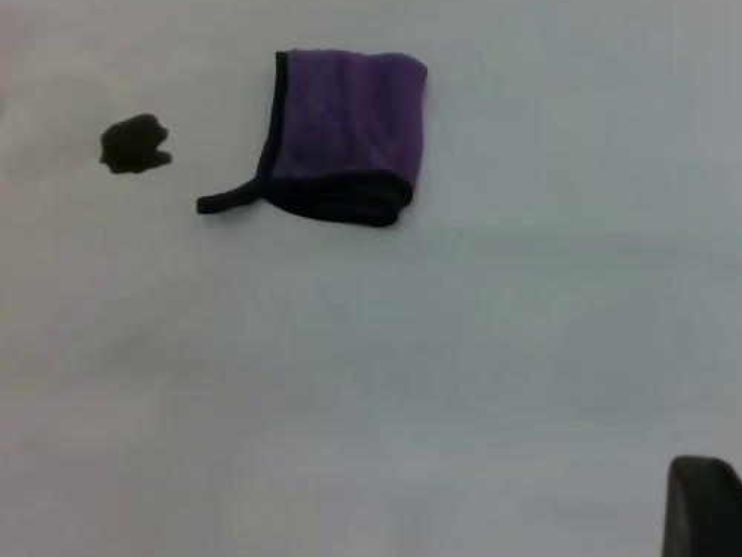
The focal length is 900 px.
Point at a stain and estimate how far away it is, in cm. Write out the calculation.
Position in the image: (134, 144)
Opposite edges: (101, 148), (164, 140)
Apparent size = √((164 − 101)² + (148 − 140)²) = 64 px
Physical size ≈ 4.0 cm
Depth = focal length × physical size ÷ apparent size = 900 × 4.0 ÷ 64 = 56.2 cm
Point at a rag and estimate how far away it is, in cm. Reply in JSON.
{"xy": [343, 135], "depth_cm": 56.0}
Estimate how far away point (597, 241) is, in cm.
54.7
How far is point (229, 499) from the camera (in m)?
0.47
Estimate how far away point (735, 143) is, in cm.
58.2
